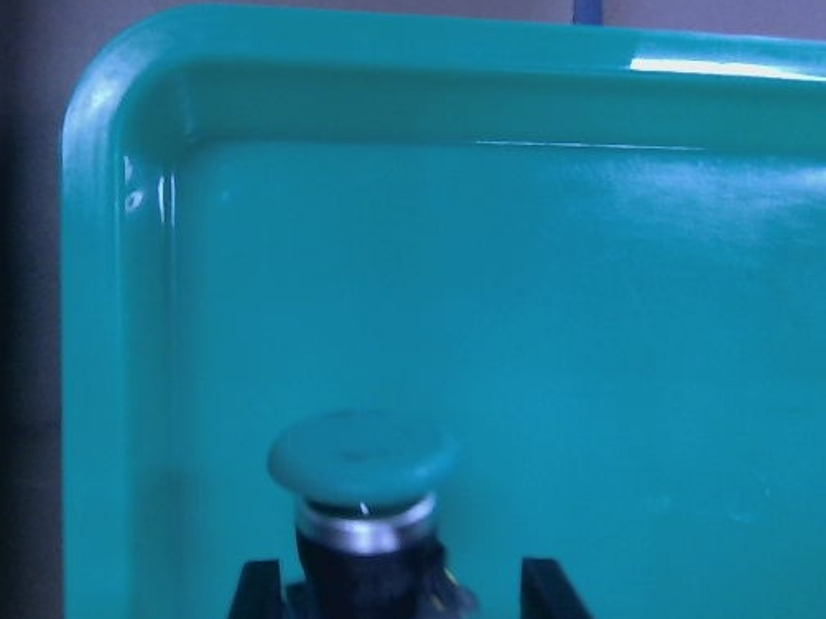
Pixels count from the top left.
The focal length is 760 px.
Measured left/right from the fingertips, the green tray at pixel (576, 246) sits 2.3 inches right.
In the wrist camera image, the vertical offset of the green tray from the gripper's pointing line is 3.0 inches up.
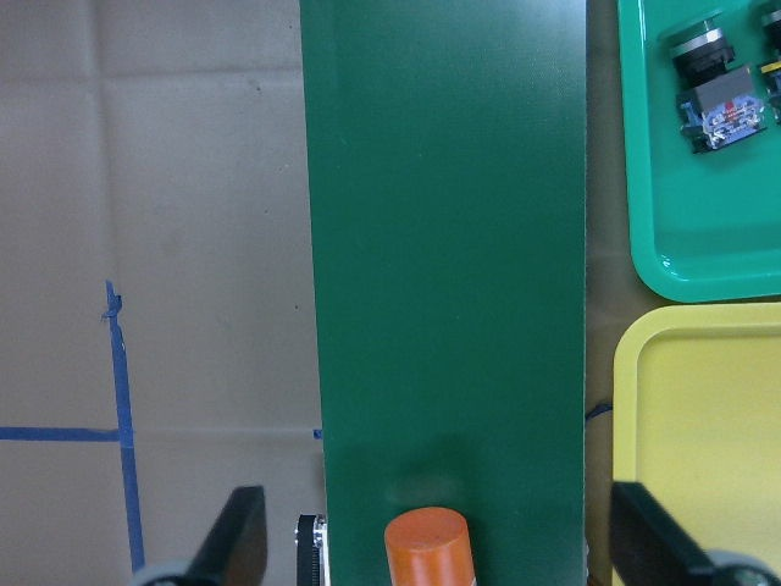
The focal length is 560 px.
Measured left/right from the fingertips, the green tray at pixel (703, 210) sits 7.4 inches right.
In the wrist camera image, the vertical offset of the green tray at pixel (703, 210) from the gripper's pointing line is 3.6 inches up.
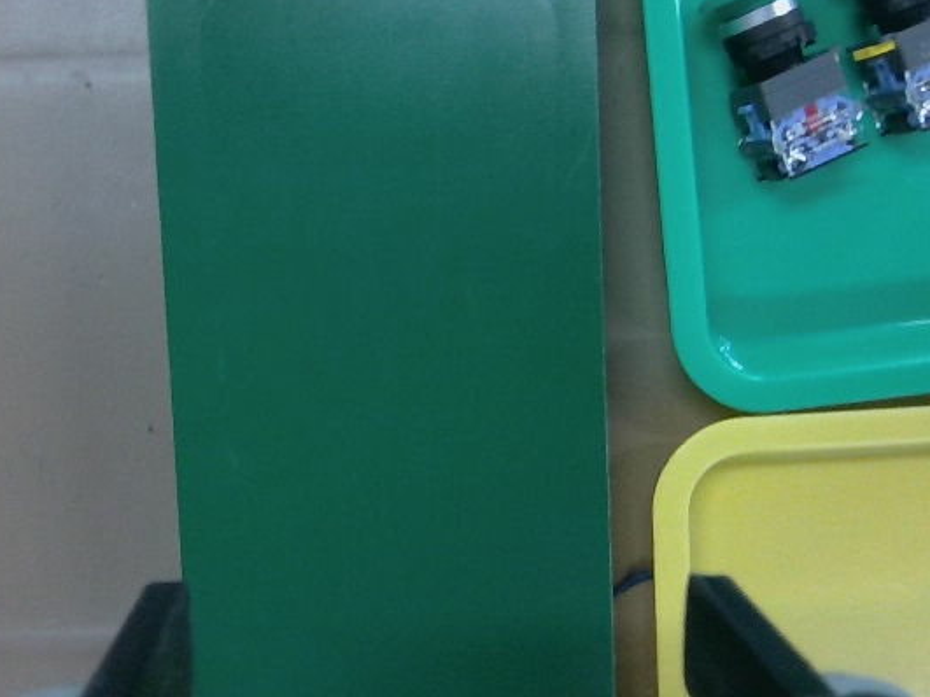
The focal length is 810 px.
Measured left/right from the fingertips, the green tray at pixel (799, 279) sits 6.6 inches right.
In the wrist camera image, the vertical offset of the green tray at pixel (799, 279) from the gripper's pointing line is 2.0 inches up.
